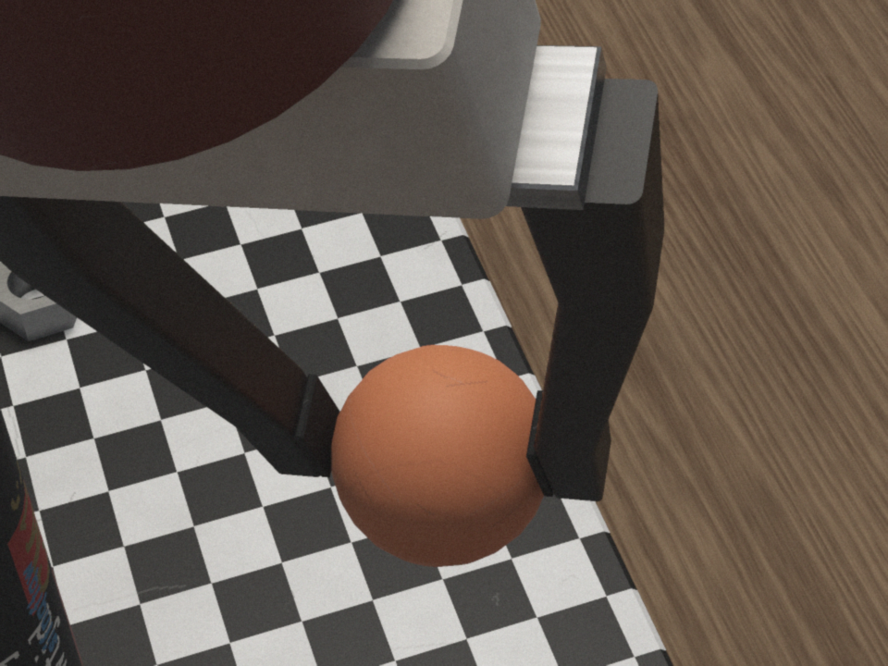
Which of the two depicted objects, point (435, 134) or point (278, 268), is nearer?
point (435, 134)

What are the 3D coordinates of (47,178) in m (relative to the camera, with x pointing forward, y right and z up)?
(0.262, -0.053, 0.021)

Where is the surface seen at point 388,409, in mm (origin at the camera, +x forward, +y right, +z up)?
(361, -10, -14)

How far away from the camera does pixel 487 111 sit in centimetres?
23.8

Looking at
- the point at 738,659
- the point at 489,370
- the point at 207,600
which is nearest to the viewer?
the point at 489,370

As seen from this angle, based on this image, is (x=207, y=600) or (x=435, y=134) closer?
(x=435, y=134)

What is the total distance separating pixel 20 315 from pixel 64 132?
0.410 m

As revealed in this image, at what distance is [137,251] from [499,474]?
0.268ft

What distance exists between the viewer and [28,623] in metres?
0.484

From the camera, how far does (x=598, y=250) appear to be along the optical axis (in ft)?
0.885

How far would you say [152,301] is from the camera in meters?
0.325

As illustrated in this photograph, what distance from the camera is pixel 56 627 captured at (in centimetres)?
50.3

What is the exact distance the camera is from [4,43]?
0.198 m

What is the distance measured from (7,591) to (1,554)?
14mm

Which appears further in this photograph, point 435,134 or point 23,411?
point 23,411

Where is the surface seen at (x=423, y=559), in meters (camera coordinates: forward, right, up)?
(0.368, -0.004, -0.043)

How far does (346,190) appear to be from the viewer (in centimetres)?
25.0

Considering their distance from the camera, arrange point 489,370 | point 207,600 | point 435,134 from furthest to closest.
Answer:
1. point 207,600
2. point 489,370
3. point 435,134

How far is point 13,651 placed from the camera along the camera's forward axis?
48.4 centimetres

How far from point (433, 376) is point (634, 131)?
112 mm

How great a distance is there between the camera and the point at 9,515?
0.458 m

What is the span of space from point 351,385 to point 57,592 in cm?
13.4

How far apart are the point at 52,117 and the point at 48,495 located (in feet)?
1.268
